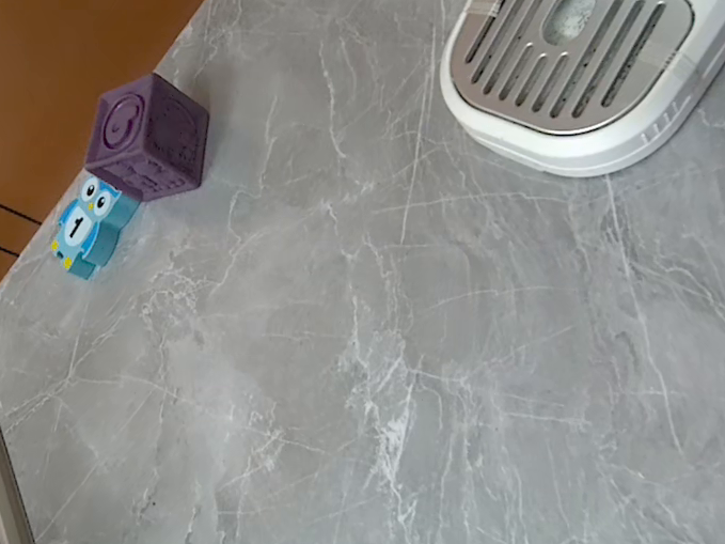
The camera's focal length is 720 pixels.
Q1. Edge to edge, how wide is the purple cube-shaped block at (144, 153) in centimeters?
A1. 7.5 cm

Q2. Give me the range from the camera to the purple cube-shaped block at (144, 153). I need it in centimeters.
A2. 44.8 cm

